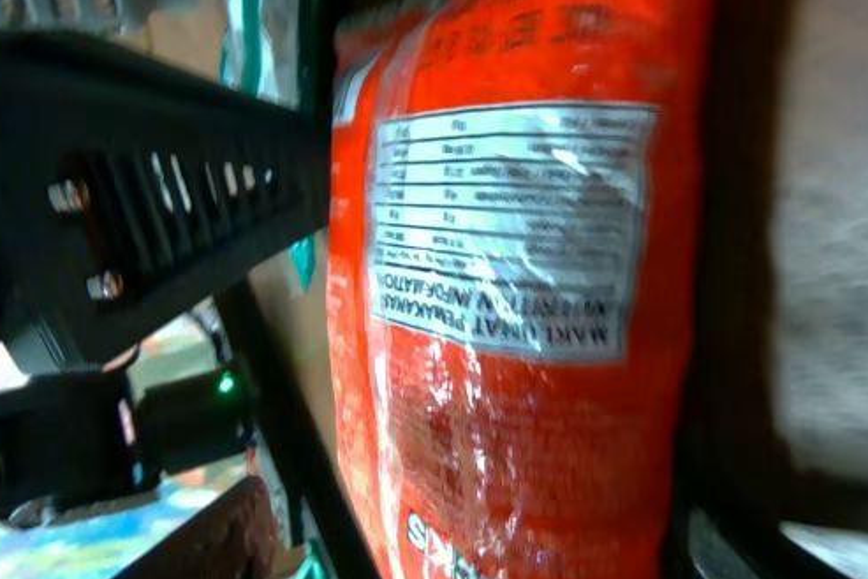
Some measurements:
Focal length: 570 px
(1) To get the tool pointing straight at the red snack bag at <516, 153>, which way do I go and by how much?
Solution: That's 0.9 centimeters right and 5.9 centimeters up.
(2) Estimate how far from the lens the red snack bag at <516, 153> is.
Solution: It's 7.1 centimeters away.
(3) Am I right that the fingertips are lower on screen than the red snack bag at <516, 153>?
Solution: Yes.
